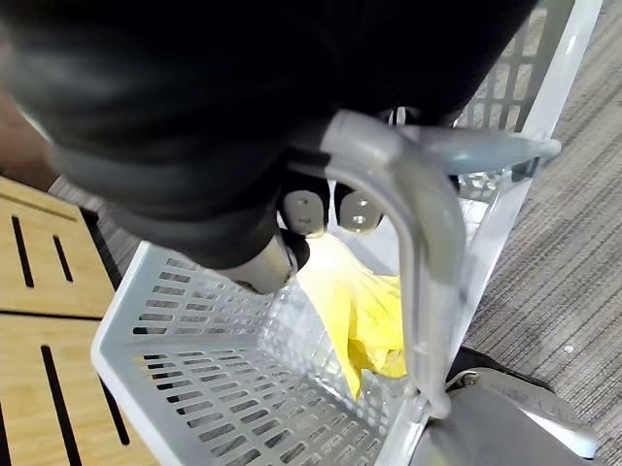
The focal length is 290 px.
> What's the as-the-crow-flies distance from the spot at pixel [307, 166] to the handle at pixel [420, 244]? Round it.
3 cm
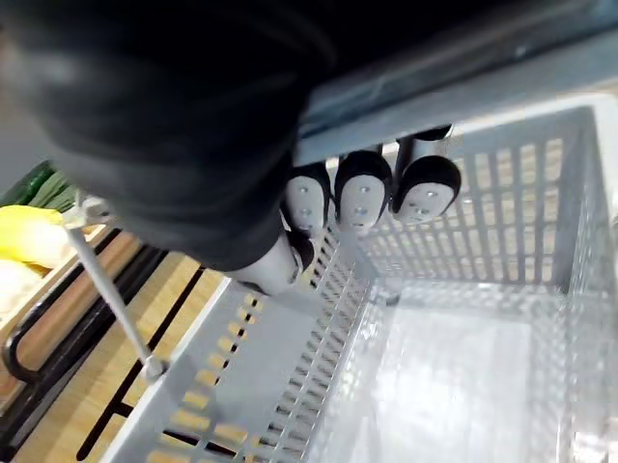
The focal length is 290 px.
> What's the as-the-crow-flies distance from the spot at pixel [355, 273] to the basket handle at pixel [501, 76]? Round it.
33 cm
